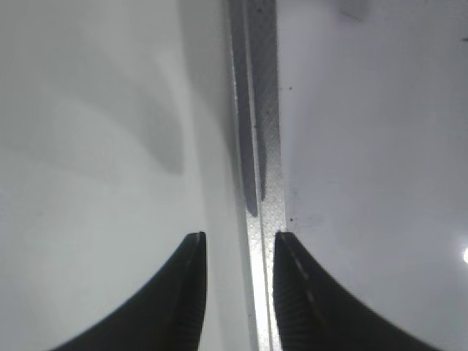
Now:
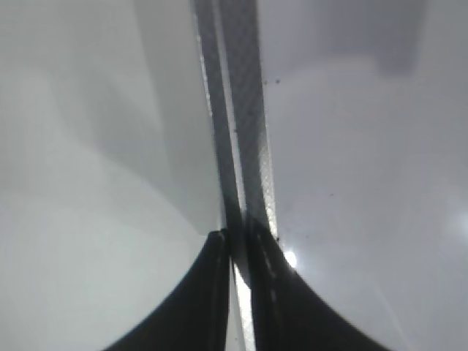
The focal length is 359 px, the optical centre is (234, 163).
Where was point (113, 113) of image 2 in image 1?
[166, 109]
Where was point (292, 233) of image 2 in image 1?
[303, 220]
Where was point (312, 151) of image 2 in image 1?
[322, 149]
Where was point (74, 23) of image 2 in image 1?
[145, 37]
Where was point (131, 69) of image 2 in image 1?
[184, 75]
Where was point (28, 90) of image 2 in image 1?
[102, 87]
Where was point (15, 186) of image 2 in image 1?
[79, 166]
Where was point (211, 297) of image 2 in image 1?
on the gripper
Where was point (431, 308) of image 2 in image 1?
[419, 298]
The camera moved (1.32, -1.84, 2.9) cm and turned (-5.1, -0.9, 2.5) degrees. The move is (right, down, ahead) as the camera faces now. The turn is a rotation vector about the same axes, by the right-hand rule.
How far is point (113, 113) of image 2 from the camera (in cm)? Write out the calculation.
Same point in image 1: (166, 109)
Lens distortion: small
Corrected for the turn = (166, 109) rotated by (5.1, 0.9, -2.5) degrees = (168, 79)
Disparity in x = 168 - 113 = 55 px
Pixels from centre = 168 - 234 = -66 px
Depth = (focal length × move right - pixels from centre × move ahead) / disparity = (359 × 1.32 - (-66) × 2.9) / 55 = (473.88 - (-191.4)) / 55 = 665.28 / 55 = 12.1 cm
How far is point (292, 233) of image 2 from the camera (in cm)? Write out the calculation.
Same point in image 1: (303, 220)
Lens distortion: small
Corrected for the turn = (303, 220) rotated by (5.1, 0.9, -2.5) degrees = (310, 185)
Disparity in y = 185 - 233 = -48 px
Pixels from centre = 185 - 163 = 22 px
Depth = (focal length × move down - pixels from centre × move ahead) / disparity = (359 × (-1.84) - 22 × 2.9) / (-48) = (-660.56 - 63.8) / (-48) = -724.36 / (-48) = 15.1 cm
